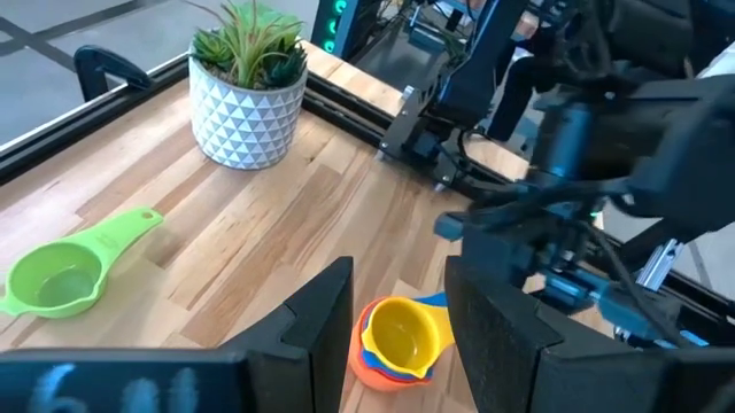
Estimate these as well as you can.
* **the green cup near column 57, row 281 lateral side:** left
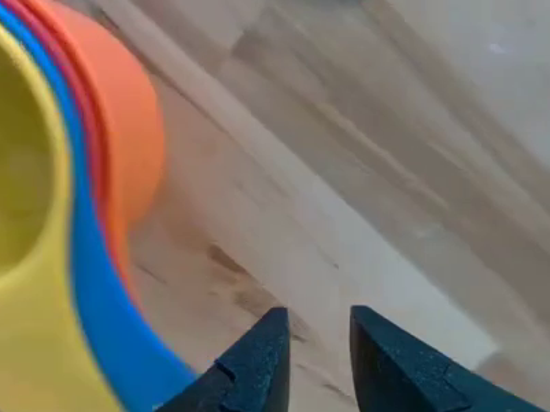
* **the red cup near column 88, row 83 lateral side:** left
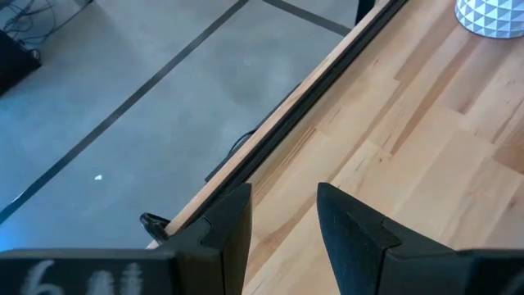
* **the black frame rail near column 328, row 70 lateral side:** right
